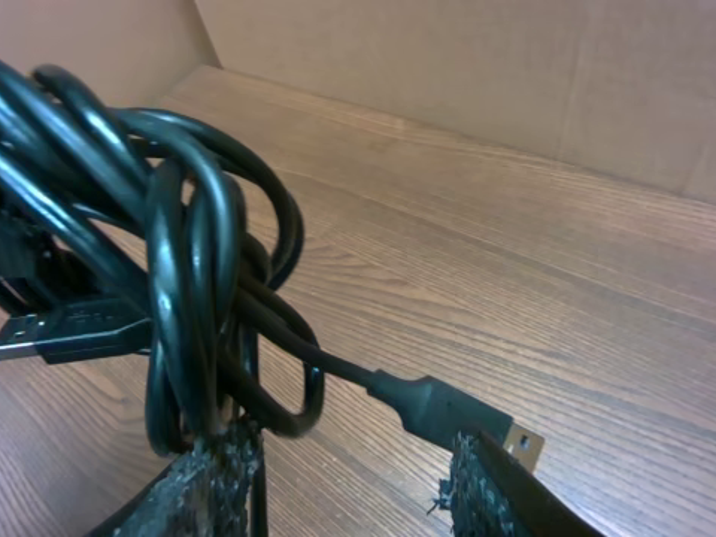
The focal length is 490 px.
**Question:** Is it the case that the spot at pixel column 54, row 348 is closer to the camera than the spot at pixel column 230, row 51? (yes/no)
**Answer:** Yes

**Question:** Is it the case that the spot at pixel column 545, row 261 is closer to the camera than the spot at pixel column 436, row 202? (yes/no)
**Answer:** Yes

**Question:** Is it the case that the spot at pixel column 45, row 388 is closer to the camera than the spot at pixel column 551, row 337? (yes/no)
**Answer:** No

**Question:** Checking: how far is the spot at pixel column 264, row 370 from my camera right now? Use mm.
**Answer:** 527 mm

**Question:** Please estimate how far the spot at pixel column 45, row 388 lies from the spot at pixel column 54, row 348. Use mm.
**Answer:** 559 mm

